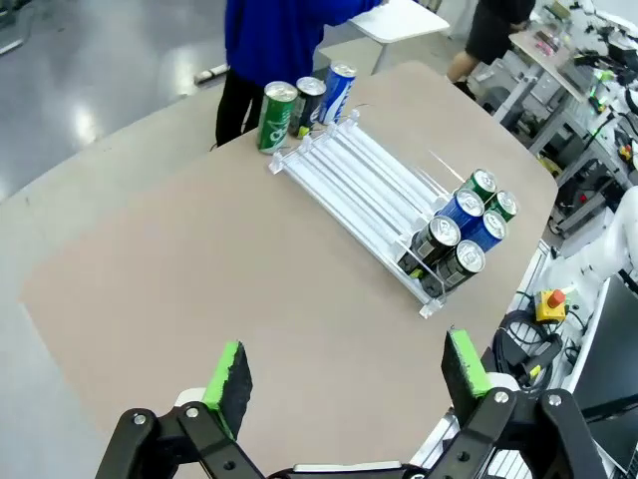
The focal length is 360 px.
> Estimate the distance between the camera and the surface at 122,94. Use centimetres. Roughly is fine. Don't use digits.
One hundred seventy-five centimetres
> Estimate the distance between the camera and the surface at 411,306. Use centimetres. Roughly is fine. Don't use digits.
Fifty-eight centimetres
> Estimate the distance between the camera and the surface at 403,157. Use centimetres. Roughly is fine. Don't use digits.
Seventy-four centimetres
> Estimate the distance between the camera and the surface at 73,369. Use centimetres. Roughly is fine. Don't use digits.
Thirty-nine centimetres
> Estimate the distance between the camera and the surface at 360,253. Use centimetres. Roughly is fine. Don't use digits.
Sixty centimetres
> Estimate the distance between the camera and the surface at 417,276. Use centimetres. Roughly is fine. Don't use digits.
Fifty-nine centimetres
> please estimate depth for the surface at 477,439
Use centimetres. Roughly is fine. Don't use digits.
Eight centimetres
